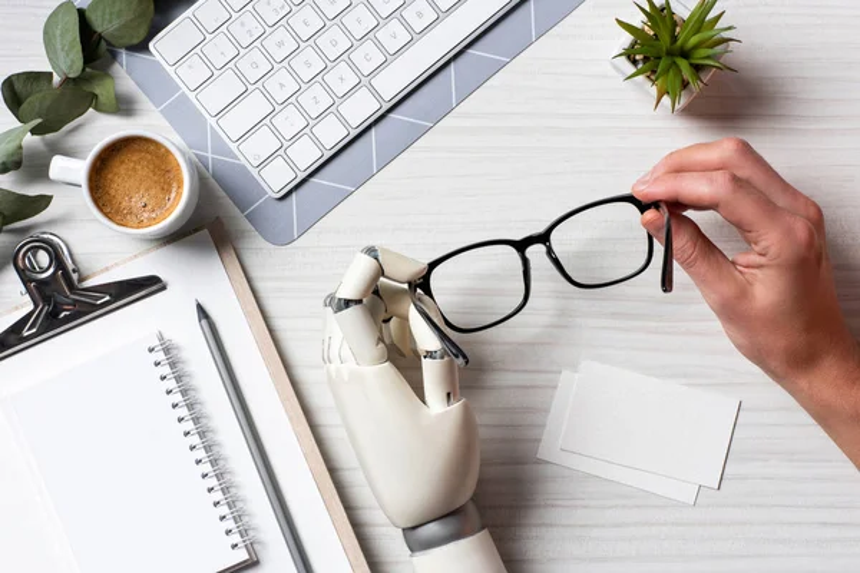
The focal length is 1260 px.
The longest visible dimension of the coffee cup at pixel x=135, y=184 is 7.9 cm.
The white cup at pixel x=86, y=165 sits 65.5 cm from the camera.
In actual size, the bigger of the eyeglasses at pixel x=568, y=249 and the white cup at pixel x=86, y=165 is the eyeglasses.
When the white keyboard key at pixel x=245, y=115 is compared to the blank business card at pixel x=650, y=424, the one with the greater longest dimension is the blank business card.
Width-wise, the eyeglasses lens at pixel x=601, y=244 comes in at 5.0 cm.
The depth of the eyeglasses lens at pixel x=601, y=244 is 69.2 cm.
